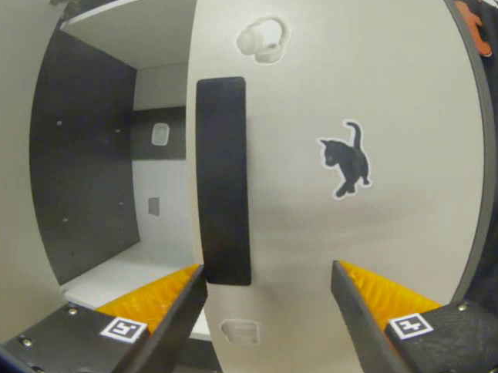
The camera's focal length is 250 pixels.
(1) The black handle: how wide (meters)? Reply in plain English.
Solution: Around 0.028 m across.
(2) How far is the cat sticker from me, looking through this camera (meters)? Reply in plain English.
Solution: It's about 0.164 m away.
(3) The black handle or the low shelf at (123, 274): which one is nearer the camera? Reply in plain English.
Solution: The black handle is the nearer one.
